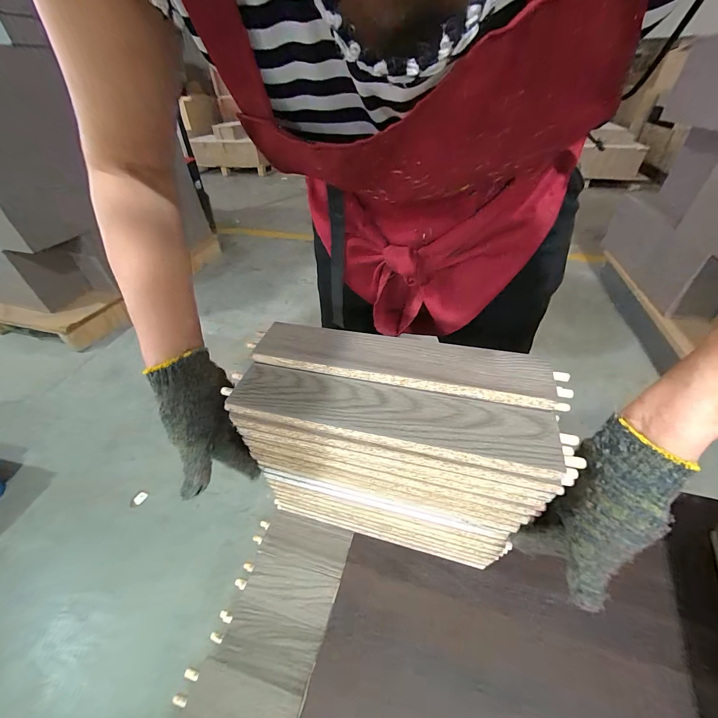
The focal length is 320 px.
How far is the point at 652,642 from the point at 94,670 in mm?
1163

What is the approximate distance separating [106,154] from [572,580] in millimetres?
532

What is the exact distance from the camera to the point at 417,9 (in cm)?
17.7

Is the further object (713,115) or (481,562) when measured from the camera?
(713,115)

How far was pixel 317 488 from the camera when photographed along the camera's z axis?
1.252ft

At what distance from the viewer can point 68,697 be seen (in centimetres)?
73.6

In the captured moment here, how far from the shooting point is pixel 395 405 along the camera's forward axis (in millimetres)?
287

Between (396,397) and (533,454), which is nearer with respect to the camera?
(533,454)

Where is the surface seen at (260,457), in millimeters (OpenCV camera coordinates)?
(-112, 112, 365)

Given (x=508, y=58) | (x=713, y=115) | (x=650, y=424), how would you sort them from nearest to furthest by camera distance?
(x=508, y=58)
(x=650, y=424)
(x=713, y=115)

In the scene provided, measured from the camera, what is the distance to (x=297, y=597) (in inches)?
15.95

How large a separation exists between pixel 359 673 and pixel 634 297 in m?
1.90

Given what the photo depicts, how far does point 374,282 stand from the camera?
1.555 feet

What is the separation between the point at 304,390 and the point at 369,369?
2.55 inches

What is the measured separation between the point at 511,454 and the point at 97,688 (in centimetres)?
117.9

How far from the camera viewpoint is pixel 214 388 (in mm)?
339

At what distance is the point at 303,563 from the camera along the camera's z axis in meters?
0.43

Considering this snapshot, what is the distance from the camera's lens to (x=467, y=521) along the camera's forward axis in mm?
336

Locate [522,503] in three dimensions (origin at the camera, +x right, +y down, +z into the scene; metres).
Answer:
(0.141, 0.124, 0.277)

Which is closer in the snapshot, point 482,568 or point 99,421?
point 482,568

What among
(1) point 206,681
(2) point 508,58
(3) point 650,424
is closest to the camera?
(2) point 508,58

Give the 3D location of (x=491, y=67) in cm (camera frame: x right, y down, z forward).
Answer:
(7.0, -15.4, 16.9)

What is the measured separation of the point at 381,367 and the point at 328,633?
328 millimetres
